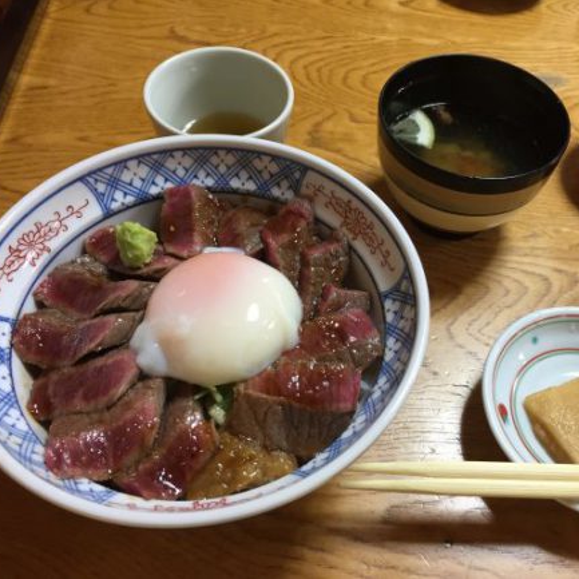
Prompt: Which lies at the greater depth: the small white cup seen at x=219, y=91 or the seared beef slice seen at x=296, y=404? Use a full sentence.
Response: Of the small white cup seen at x=219, y=91 and the seared beef slice seen at x=296, y=404, the more distant from the viewpoint is the small white cup.

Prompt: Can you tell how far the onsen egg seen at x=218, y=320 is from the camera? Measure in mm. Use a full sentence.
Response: In camera coordinates, the onsen egg seen at x=218, y=320 has a depth of 341 mm.

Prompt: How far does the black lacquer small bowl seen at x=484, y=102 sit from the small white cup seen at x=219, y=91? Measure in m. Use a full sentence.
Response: The estimated distance from the black lacquer small bowl seen at x=484, y=102 to the small white cup seen at x=219, y=91 is 0.150 m.

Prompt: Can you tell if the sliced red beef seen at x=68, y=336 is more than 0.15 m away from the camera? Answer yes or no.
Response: Yes

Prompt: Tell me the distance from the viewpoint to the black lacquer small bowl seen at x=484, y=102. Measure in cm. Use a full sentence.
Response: The black lacquer small bowl seen at x=484, y=102 sits 45.5 cm from the camera.

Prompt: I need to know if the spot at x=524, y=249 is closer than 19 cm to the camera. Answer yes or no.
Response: No

